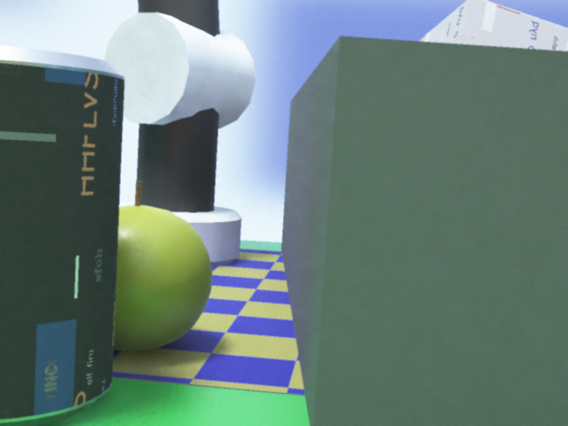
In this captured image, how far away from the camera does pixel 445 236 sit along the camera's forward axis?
227mm

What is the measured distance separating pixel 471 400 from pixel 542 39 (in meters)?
0.325

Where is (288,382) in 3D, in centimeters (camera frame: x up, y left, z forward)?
(-6.3, -0.2, 28.5)

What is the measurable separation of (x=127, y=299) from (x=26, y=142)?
9.0 centimetres

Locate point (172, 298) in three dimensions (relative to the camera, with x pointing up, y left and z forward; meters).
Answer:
(-0.032, 0.042, 0.293)

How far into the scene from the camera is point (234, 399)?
264 millimetres

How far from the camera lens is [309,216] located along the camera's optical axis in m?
0.307

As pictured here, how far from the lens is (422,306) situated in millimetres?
229

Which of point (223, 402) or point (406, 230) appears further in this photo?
point (223, 402)

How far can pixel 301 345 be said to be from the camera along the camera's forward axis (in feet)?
1.012

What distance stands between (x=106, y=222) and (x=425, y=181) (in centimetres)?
9.8

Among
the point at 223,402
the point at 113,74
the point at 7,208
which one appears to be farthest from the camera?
the point at 223,402

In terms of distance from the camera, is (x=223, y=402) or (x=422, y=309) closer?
(x=422, y=309)

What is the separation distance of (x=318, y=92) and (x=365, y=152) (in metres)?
0.080

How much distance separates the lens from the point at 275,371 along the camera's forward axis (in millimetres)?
298

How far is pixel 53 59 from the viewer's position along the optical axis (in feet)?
0.713

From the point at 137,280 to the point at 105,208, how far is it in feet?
0.181

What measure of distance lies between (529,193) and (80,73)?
0.443 feet

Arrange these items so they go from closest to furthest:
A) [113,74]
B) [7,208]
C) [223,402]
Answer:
[7,208]
[113,74]
[223,402]

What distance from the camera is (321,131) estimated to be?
0.268 m

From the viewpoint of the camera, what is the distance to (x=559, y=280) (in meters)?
0.229

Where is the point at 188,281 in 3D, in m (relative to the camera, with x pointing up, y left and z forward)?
(-0.026, 0.037, 0.297)
